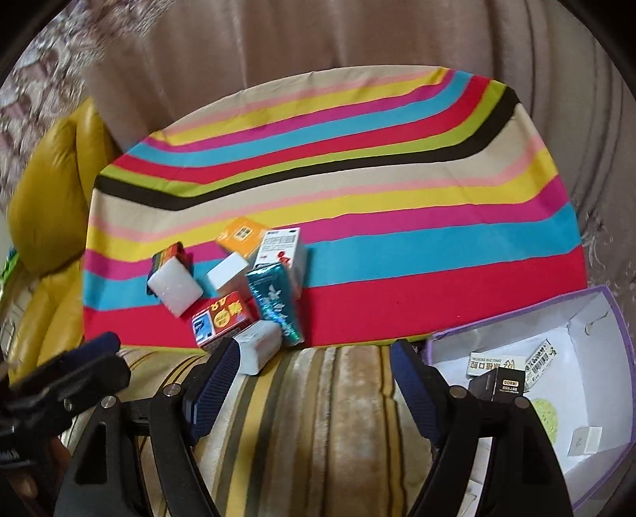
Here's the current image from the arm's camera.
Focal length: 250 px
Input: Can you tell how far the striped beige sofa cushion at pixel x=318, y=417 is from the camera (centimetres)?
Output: 13.2 cm
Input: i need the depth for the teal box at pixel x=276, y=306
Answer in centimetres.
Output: 19.7 cm
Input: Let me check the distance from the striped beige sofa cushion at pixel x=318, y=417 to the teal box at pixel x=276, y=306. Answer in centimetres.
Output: 9.6 cm
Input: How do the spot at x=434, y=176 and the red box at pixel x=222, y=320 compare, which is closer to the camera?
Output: the red box at pixel x=222, y=320
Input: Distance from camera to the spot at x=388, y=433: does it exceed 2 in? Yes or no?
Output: yes
